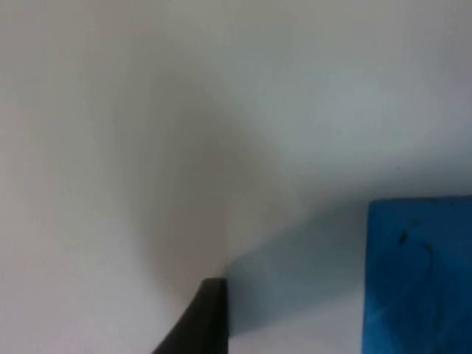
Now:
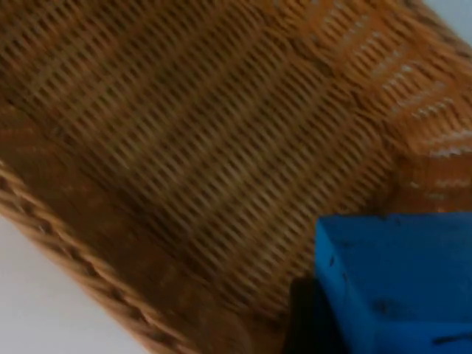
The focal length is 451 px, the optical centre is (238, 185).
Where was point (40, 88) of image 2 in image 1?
out of view
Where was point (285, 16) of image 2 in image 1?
out of view
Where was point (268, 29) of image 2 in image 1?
out of view
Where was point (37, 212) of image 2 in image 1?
out of view
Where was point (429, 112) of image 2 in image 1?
out of view
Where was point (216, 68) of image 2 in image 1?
out of view
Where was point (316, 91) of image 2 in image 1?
out of view
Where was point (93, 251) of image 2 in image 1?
out of view
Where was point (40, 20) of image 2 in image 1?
out of view
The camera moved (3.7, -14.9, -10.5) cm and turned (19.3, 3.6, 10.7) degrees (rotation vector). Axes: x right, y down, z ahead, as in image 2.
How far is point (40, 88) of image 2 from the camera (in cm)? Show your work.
Same point in image 1: out of view, so can't triangulate
Estimated depth: about 23.3 cm
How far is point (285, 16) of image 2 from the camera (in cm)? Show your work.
Same point in image 1: out of view, so can't triangulate
Estimated depth: about 25.0 cm
